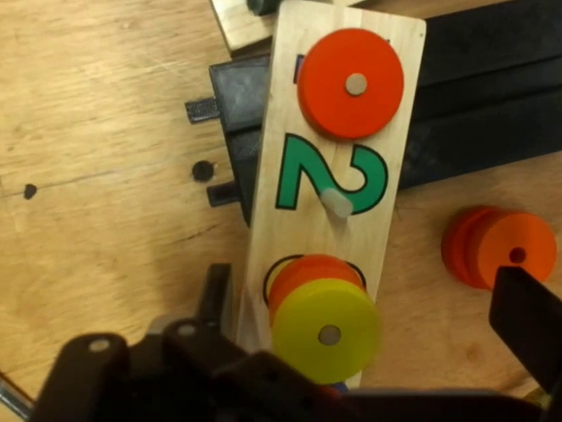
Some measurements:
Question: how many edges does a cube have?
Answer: twelve edges

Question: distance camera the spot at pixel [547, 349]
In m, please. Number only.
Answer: 0.130

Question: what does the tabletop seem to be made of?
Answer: wood

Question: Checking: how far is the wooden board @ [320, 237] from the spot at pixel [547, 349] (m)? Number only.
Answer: 0.083

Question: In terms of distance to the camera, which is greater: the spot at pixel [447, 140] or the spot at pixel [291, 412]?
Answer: spot at pixel [447, 140]

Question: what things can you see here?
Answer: there's a numbered board with pegs, some red, orange and yellow discs, a black track-like piece, part of another board, and a black gripper on a table.

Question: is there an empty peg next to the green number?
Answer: yes, the peg by the green number has nothing on it.

